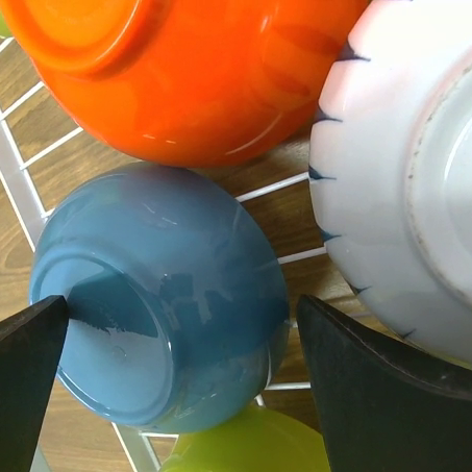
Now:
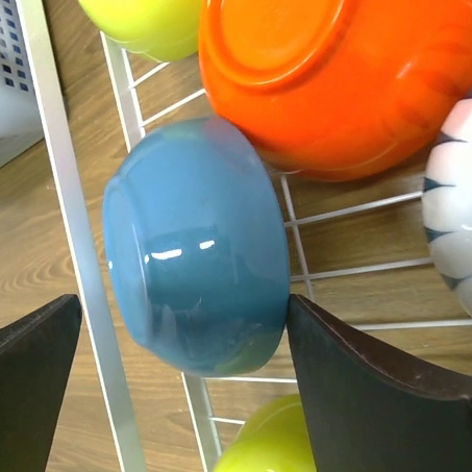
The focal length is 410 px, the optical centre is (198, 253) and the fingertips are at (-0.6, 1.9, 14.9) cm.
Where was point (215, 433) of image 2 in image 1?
[149, 448]
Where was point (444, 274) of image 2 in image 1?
[348, 282]
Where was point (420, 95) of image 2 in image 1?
[290, 57]
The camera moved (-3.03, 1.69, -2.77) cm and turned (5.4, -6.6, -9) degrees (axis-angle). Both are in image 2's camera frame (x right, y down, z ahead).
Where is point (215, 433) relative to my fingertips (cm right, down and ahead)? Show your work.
Same point in image 1: (149, 448)
Lens distortion: small
Corrected for the turn = (149, 448) rotated by (-5.4, 6.6, 9) degrees = (161, 488)
Parallax in y = 488 - 433 = 55 px
Pixels from centre = 488 - 253 = 235 px
Depth = (focal length * move down - pixels from centre * move ahead) / parallax = (410 * 1.69 - 235 * (-2.77)) / 55 = (692.9 - (-650.95)) / 55 = 1343.85 / 55 = 24.4 cm
Right of the camera = (x - centre x) * depth / focal length = (215 - 198) * 24.4 / 410 = 1.0 cm
Down from the camera = (y - centre y) * depth / focal length = (433 - 253) * 24.4 / 410 = 10.7 cm
From the fingertips = (right, down, depth) - fingertips = (1.0, 10.7, 24.4) - (-0.6, 1.9, 14.9) = (1.6, 8.8, 9.5) cm
Between the fingers? no
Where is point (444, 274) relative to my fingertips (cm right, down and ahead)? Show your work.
Same point in image 1: (348, 282)
Lens distortion: small
Corrected for the turn = (348, 282) rotated by (-5.4, 6.6, 9) degrees = (397, 352)
Parallax in y = 352 - 274 = 78 px
Pixels from centre = 352 - 253 = 99 px
Depth = (focal length * move down - pixels from centre * move ahead) / parallax = (410 * 1.69 - 99 * (-2.77)) / 78 = (692.9 - (-274.23)) / 78 = 967.13 / 78 = 12.4 cm
Right of the camera = (x - centre x) * depth / focal length = (444 - 198) * 12.4 / 410 = 7.4 cm
Down from the camera = (y - centre y) * depth / focal length = (274 - 253) * 12.4 / 410 = 0.6 cm
From the fingertips = (right, down, depth) - fingertips = (7.4, 0.6, 12.4) - (-0.6, 1.9, 14.9) = (8.0, -1.3, -2.5) cm
Between the fingers? no
